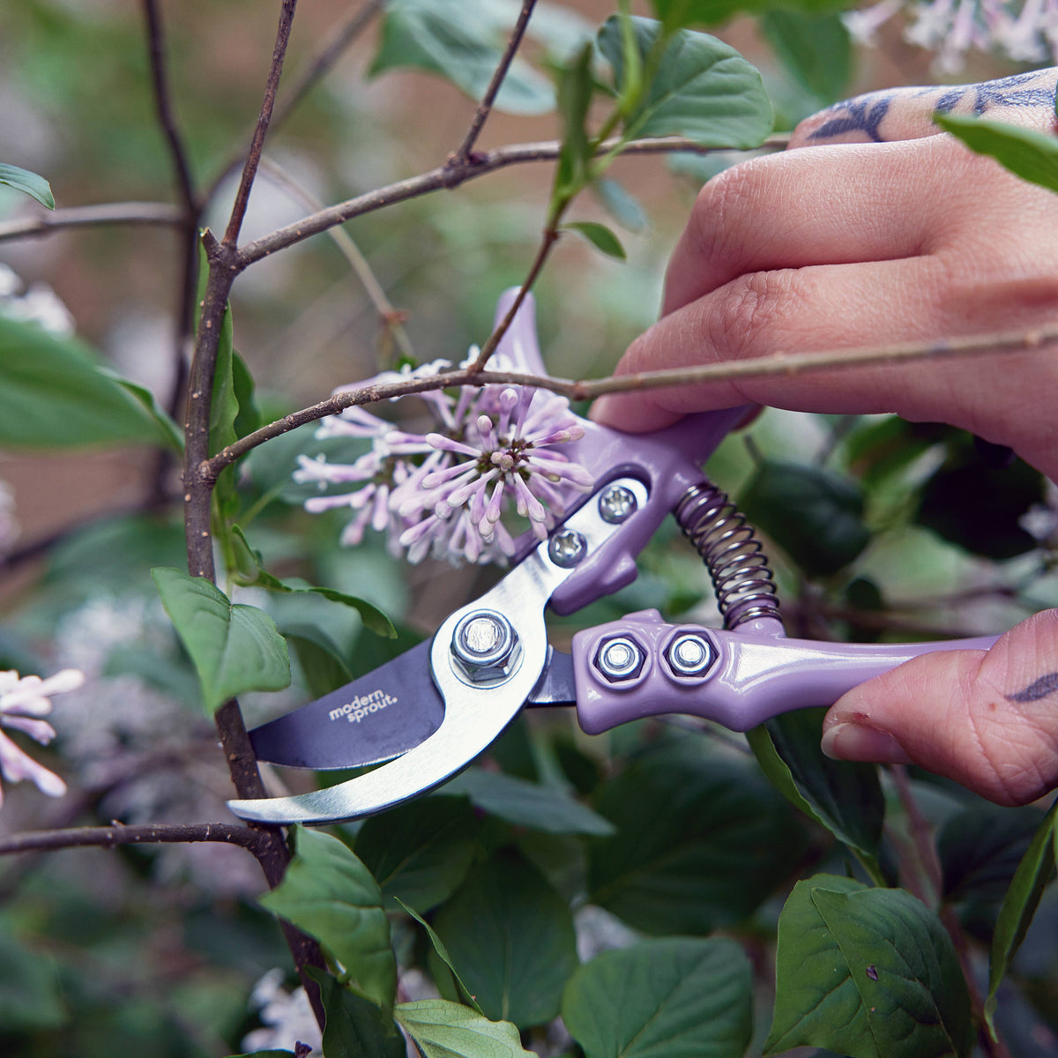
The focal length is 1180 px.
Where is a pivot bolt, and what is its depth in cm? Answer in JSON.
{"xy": [485, 646], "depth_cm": 20.1}
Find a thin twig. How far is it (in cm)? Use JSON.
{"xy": [456, 178], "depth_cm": 20.7}
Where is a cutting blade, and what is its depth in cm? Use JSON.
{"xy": [383, 714], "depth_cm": 20.1}
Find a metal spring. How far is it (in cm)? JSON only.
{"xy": [728, 555], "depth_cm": 20.7}
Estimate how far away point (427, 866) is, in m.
0.21
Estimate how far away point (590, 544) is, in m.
0.21
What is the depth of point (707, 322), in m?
0.20
